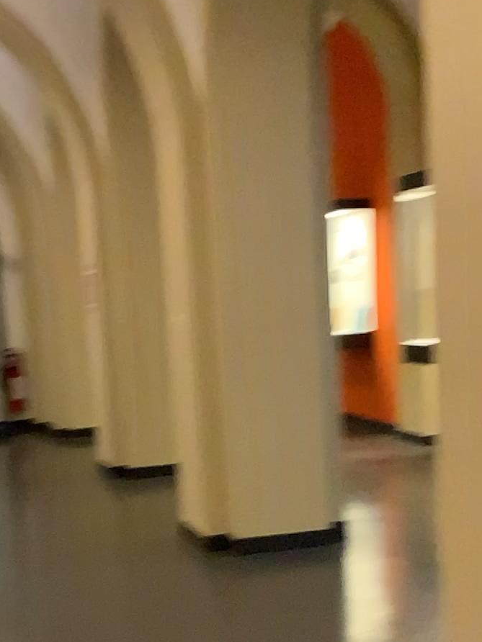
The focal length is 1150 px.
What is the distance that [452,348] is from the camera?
3439mm

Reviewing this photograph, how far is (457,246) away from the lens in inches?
133

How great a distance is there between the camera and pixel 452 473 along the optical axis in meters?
3.48

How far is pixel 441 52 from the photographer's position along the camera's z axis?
3.32 metres
